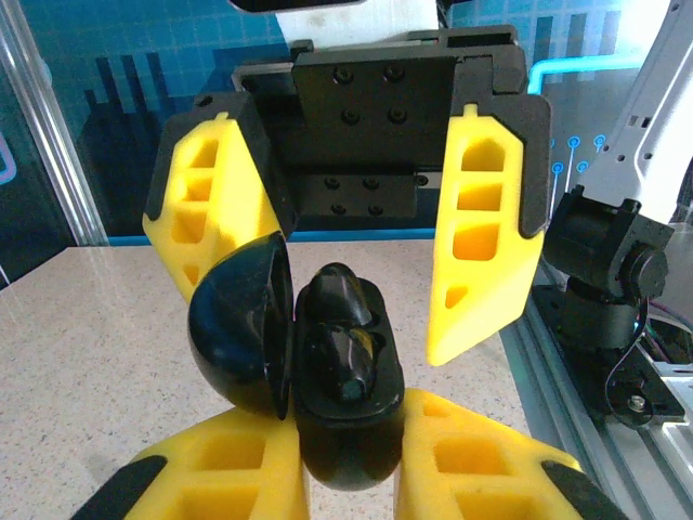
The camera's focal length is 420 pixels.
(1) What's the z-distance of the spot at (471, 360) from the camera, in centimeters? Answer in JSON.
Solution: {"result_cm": 41.3}
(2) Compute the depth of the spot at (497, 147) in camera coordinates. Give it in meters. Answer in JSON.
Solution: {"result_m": 0.108}
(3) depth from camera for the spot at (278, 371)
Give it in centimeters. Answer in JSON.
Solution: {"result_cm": 7.5}
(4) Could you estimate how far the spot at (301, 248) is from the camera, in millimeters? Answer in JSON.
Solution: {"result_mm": 670}
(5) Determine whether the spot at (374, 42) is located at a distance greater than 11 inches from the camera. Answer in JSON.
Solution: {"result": false}
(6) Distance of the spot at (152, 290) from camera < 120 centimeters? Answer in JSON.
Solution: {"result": true}
